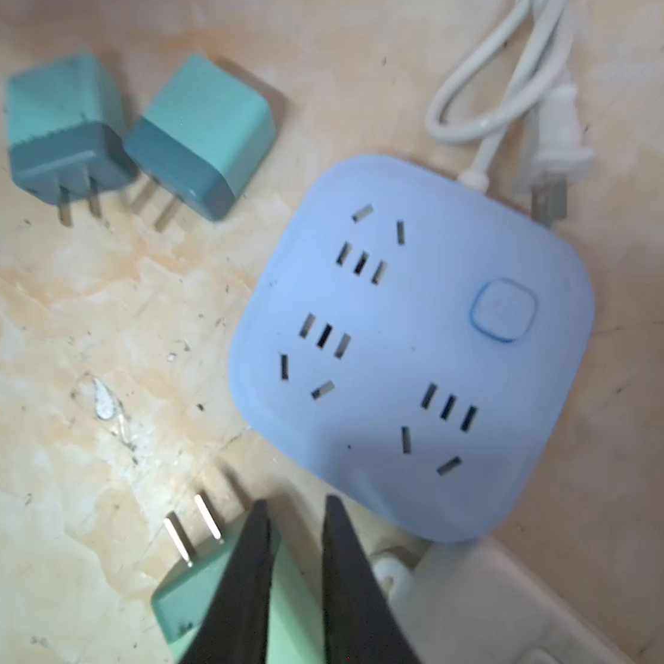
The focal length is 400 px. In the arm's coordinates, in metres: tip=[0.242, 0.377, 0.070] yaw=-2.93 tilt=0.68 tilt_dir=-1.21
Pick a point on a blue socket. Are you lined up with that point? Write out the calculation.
Blue socket: at (410, 345)
Going straight down, the gripper lands at: (304, 474)
Offset right in the image ≈ 0.037 m
Offset up in the image ≈ 0.042 m
Image right, in the arm's axes = (cos(yaw), sin(yaw)) = (cos(-2.93), sin(-2.93)) = (-0.978, -0.210)
Image up, in the arm's axes = (-sin(yaw), cos(yaw)) = (0.210, -0.978)
Move = offset right · image right + offset up · image up = 0.037 · (-0.978, -0.210) + 0.042 · (0.210, -0.978) = (-0.027, -0.049) m
Target = tip + move = (0.242, 0.377) + (-0.027, -0.049) = (0.215, 0.328) m
Length of the move = √((-0.027)² + (-0.049)²) = 0.056 m
Lined up (within 0.02 m)? 0.056 ≥ 0.02, so no
